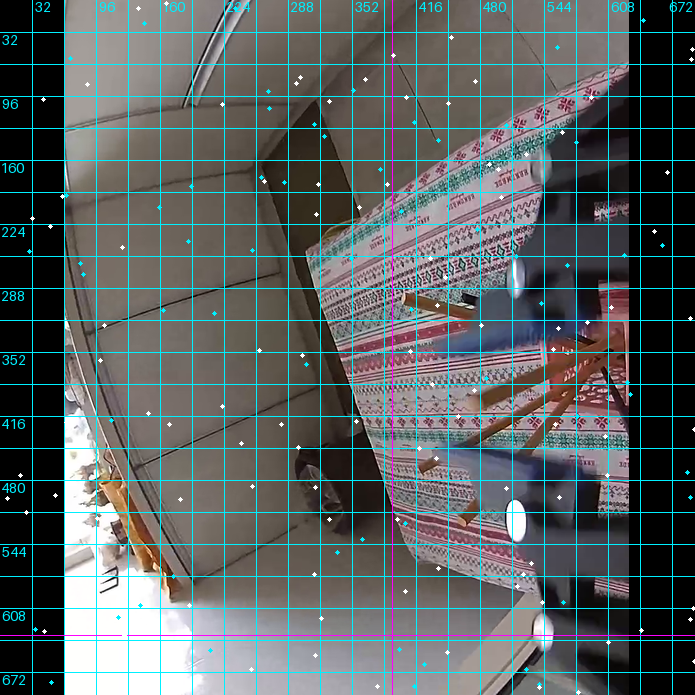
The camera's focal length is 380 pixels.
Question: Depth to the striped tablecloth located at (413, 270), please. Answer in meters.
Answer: Roughly 0.480 metres from the viewpoint.

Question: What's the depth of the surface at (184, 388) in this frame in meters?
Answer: I'd estimate 1.008 metres.

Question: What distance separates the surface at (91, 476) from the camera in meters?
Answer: It's about 1.270 metres away.

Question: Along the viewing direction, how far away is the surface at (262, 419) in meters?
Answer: Looks like 1.127 metres.

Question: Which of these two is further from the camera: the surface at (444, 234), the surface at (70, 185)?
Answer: Farther: the surface at (70, 185)

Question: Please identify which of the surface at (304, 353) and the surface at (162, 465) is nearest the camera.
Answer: The surface at (162, 465) sits closer.

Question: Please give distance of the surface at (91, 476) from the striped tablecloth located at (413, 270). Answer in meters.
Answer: I'd say 1.554 metres.

